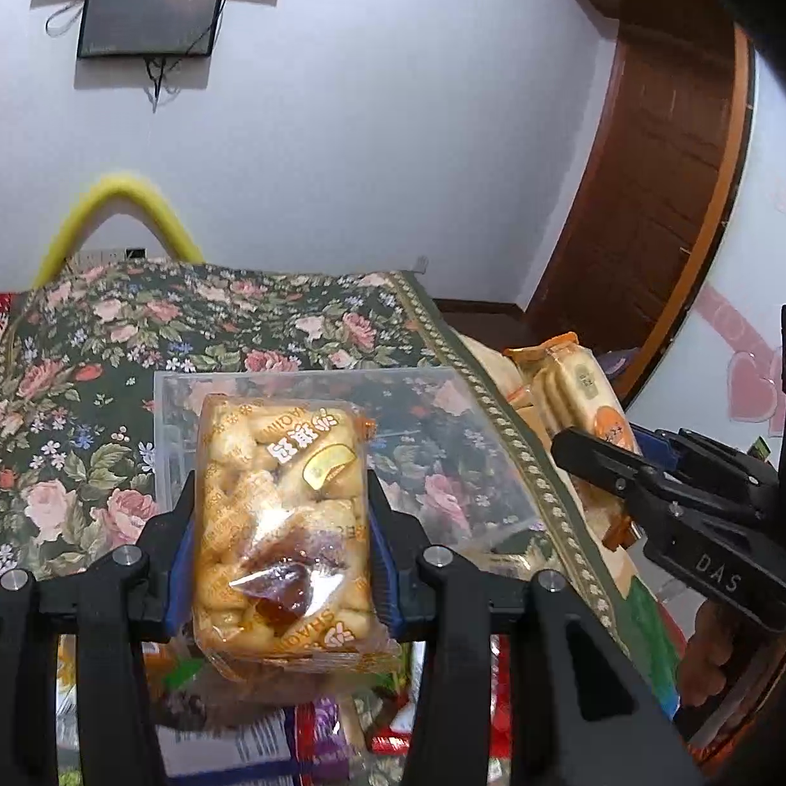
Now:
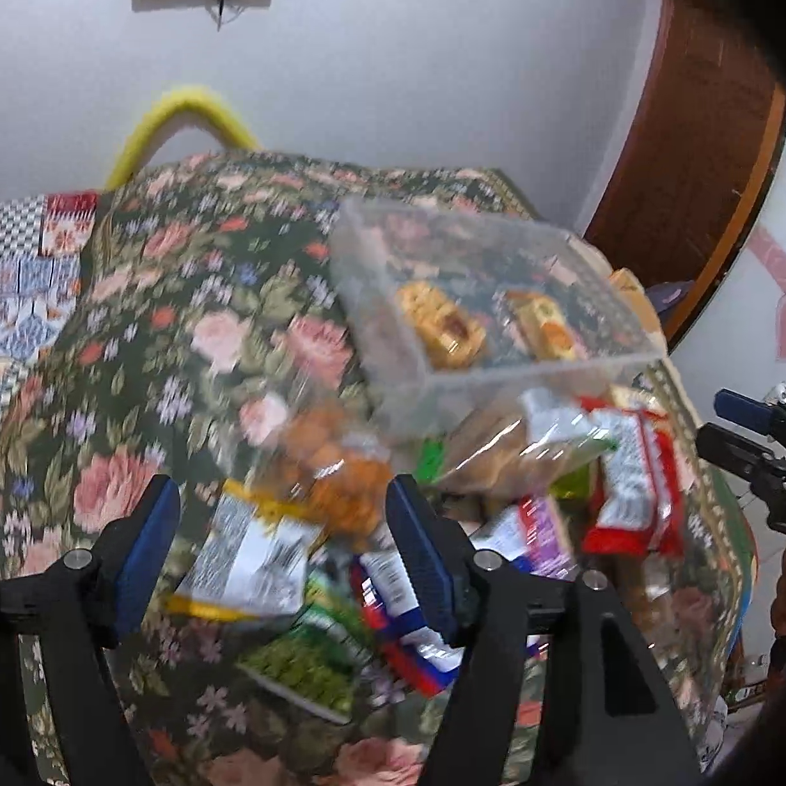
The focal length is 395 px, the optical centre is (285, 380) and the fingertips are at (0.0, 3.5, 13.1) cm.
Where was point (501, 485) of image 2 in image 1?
[258, 696]
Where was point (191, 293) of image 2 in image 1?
[33, 454]
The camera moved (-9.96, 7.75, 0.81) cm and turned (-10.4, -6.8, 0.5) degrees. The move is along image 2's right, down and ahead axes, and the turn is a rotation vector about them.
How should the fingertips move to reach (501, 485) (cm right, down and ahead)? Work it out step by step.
Match in image 1: (258, 696)
Lens distortion: too large to triangulate
Estimated depth ≈ 16.9 cm
Right of the camera ≈ 10.7 cm
Down from the camera ≈ 5.2 cm
From the fingertips = (right, down, depth) − fingertips = (10.7, 5.2, 16.9) − (0.0, 3.5, 13.1) = (10.7, 1.7, 3.8) cm
Would the fingertips close on that exact spot? no
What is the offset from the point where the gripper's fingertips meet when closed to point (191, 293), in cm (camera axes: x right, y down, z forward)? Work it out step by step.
Match in image 1: (33, 454)
Lens distortion: too large to triangulate
Estimated depth ≈ 28.7 cm
Right of the camera ≈ -7.1 cm
Down from the camera ≈ -6.5 cm
From the fingertips = (right, down, depth) − fingertips = (-7.1, -6.5, 28.7) − (0.0, 3.5, 13.1) = (-7.1, -10.0, 15.6) cm
Would the fingertips close on that exact spot? no
